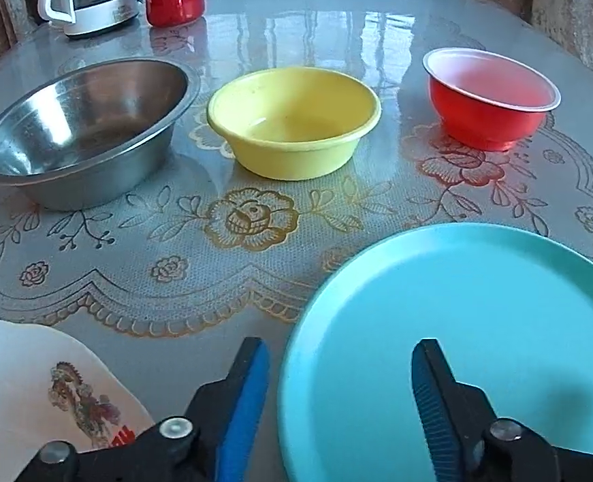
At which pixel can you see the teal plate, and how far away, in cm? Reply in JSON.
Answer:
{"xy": [485, 376], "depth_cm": 17.2}

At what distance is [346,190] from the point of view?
0.27 metres

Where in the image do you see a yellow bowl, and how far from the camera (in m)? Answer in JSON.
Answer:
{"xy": [295, 124], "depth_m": 0.319}

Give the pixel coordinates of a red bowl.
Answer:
(489, 100)

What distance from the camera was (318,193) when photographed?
10.53 inches

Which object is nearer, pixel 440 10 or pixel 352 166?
pixel 352 166

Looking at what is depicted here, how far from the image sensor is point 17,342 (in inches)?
5.87

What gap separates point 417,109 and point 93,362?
0.32 m

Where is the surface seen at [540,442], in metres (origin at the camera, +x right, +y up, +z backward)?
(0.047, -0.041, -0.065)

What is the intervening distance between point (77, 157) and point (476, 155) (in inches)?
12.71

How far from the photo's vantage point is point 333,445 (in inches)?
6.04

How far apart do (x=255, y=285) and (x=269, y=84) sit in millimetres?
172

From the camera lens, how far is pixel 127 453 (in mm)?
70

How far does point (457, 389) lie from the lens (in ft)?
0.29

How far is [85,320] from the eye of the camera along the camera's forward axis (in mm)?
201

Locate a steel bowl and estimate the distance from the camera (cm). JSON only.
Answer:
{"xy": [90, 131], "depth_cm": 31.7}

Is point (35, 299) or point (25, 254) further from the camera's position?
point (25, 254)

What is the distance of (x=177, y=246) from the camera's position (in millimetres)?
238

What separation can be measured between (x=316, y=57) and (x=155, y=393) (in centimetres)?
38.7

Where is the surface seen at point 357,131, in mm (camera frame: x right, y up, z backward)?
(36, 66, -243)
